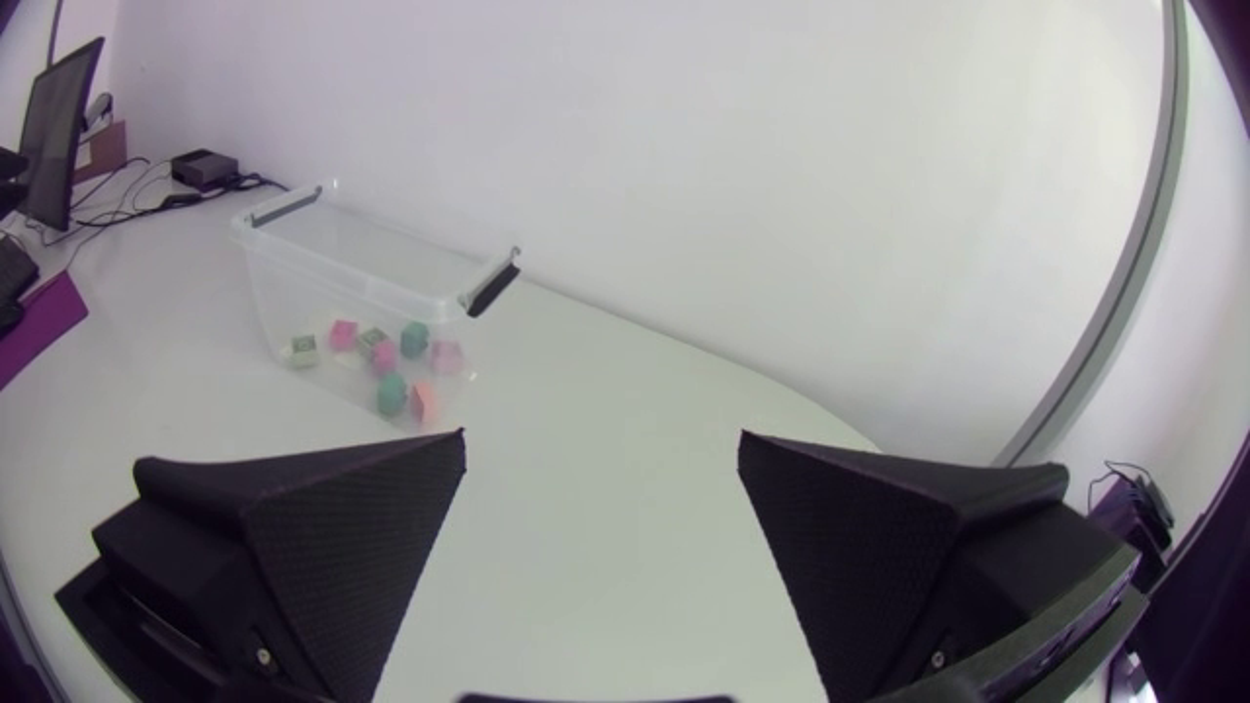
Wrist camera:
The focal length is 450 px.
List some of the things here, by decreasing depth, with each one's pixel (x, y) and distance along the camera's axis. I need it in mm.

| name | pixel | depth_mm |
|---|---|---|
| pink block | [422, 399] | 408 |
| green block | [391, 393] | 403 |
| green block | [303, 350] | 399 |
| pink block | [385, 354] | 365 |
| pink block | [342, 334] | 363 |
| pink block | [446, 356] | 361 |
| green block | [415, 336] | 339 |
| clear plastic bin | [372, 313] | 330 |

